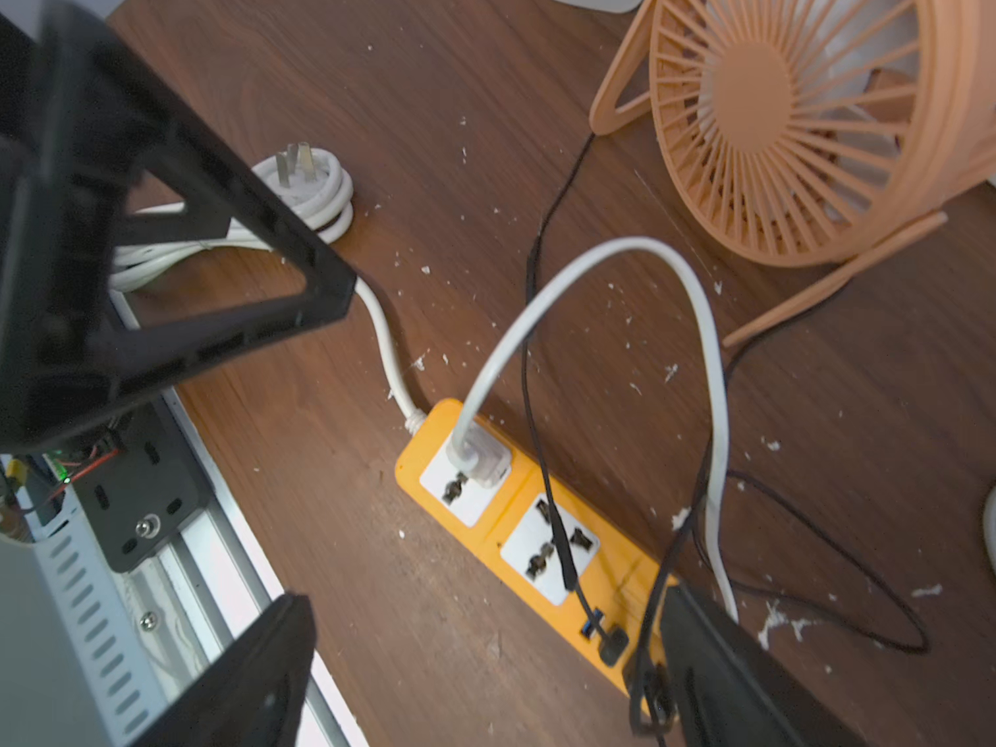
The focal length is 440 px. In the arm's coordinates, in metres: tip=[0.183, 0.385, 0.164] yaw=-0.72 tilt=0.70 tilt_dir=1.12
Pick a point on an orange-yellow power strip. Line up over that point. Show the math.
Orange-yellow power strip: at (498, 524)
Where the gripper would land: (518, 534)
Offset right in the image ≈ -0.008 m
Offset up in the image ≈ 0.003 m
Image right, in the arm's axes = (cos(yaw), sin(yaw)) = (cos(-0.72), sin(-0.72)) = (0.752, -0.659)
Image up, in the arm's axes = (-sin(yaw), cos(yaw)) = (0.659, 0.752)
Move = offset right · image right + offset up · image up = -0.008 · (0.752, -0.659) + 0.003 · (0.659, 0.752) = (-0.004, 0.008) m
Target = tip + move = (0.183, 0.385) + (-0.004, 0.008) = (0.179, 0.393) m
Distance to move = √((-0.004)² + 0.008²) = 0.009 m
Lined up to begin with (within 0.02 m)? 0.009 < 0.02, so yes
